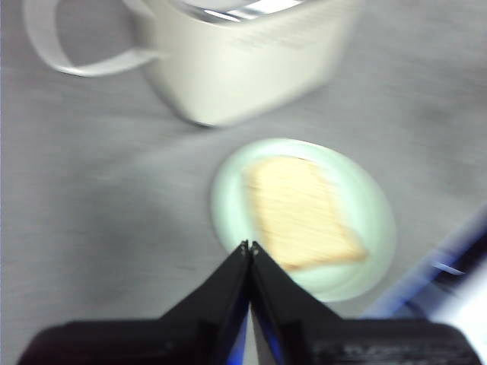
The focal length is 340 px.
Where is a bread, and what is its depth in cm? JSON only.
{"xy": [300, 217], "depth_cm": 41.9}
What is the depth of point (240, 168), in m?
0.448
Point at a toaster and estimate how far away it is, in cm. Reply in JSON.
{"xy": [243, 53], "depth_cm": 36.0}
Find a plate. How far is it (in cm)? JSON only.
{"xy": [365, 206], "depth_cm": 44.2}
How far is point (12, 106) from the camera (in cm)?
44.4
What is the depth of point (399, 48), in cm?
62.3
